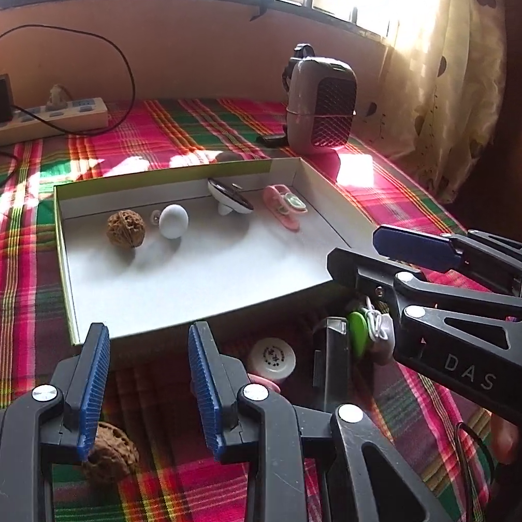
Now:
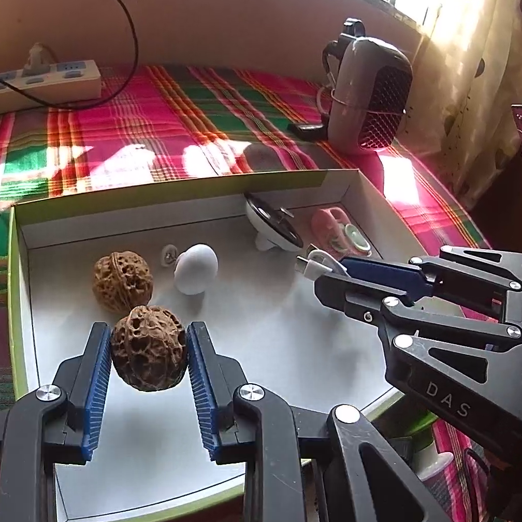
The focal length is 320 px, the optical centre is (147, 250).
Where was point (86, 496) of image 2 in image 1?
hidden
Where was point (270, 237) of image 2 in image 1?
[227, 204]
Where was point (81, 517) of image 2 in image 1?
hidden
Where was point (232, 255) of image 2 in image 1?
[202, 217]
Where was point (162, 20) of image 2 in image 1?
[154, 62]
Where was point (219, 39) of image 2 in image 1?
[202, 74]
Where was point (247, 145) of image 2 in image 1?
[219, 153]
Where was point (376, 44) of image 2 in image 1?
[316, 61]
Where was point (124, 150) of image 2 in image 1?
[127, 160]
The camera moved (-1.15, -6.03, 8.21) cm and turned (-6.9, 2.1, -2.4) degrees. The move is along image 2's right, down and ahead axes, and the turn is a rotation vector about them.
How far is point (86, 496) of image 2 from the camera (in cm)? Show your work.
Match in image 1: hidden, so can't triangulate
Estimated depth ≈ 9.8 cm
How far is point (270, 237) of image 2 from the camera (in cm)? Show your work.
Match in image 1: (227, 204)
Lens distortion: too large to triangulate
Estimated depth ≈ 17.0 cm
